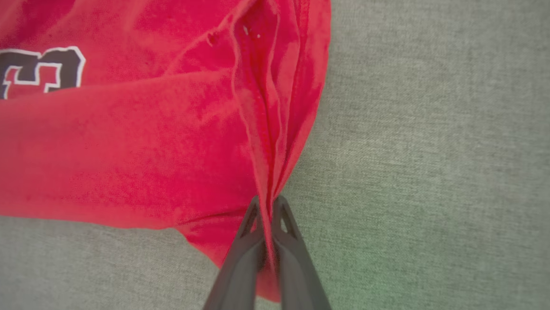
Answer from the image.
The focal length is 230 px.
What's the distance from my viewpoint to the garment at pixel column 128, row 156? 124mm
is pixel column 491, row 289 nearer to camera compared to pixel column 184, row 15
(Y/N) Y
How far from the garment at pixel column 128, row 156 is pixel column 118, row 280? 74mm
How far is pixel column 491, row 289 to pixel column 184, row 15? 206mm
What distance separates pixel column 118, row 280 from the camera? 129mm
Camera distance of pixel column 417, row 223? 109mm
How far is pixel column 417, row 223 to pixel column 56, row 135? 202mm
